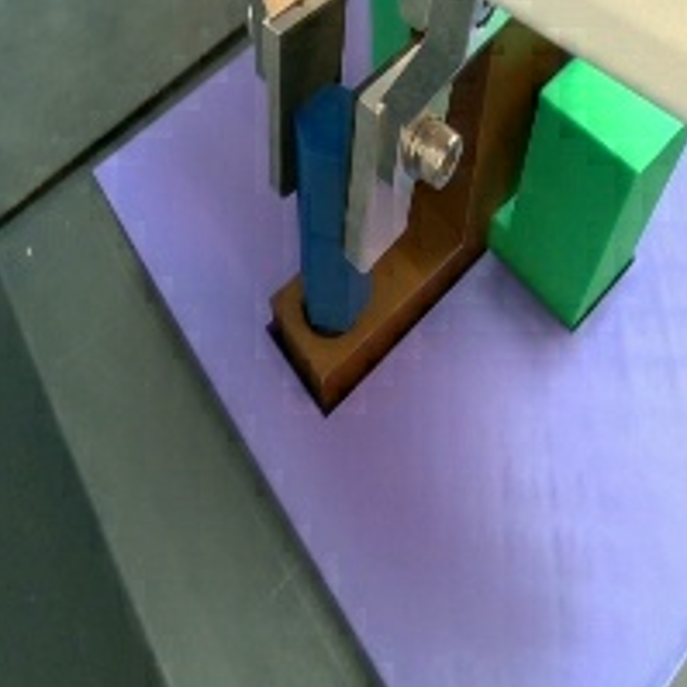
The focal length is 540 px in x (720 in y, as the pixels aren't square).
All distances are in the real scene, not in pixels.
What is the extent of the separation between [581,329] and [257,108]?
0.144 m

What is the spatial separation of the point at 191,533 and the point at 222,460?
0.025 metres

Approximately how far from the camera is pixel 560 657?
147 mm

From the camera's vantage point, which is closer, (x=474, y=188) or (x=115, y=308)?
(x=474, y=188)

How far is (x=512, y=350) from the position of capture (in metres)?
0.181

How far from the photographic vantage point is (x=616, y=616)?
15.0 centimetres

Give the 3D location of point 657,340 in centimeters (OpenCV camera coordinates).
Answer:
(10.0, -0.1, 17.9)

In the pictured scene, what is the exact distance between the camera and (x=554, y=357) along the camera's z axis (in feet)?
0.588

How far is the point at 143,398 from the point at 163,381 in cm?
1.1

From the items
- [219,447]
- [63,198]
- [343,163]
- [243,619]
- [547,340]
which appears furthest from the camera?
[63,198]

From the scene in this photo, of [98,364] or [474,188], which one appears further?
[98,364]

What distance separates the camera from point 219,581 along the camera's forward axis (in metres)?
0.209

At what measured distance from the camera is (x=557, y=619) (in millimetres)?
151

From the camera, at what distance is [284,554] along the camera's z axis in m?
0.212

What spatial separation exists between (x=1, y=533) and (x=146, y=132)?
0.132 m

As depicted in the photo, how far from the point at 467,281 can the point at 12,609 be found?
0.540 feet

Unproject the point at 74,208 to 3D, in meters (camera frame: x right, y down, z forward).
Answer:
(-0.150, -0.056, 0.286)

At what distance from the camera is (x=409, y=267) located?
0.592 ft

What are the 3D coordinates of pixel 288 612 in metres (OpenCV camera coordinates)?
(-0.021, 0.075, 0.204)

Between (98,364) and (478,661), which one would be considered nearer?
(478,661)

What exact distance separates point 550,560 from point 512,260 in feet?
0.238

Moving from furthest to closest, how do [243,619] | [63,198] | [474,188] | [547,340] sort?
[63,198] → [243,619] → [547,340] → [474,188]

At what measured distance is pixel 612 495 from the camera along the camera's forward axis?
0.162 meters
